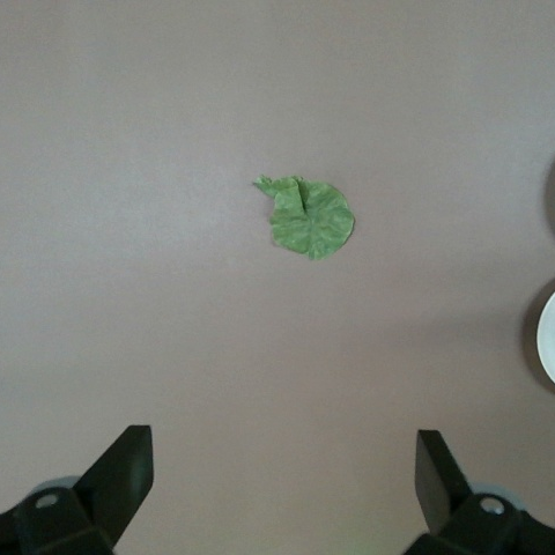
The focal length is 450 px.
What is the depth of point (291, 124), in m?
0.616
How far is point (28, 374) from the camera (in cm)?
67.3
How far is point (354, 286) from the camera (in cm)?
64.1
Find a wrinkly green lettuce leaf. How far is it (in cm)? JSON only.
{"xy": [311, 216], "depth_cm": 62.7}
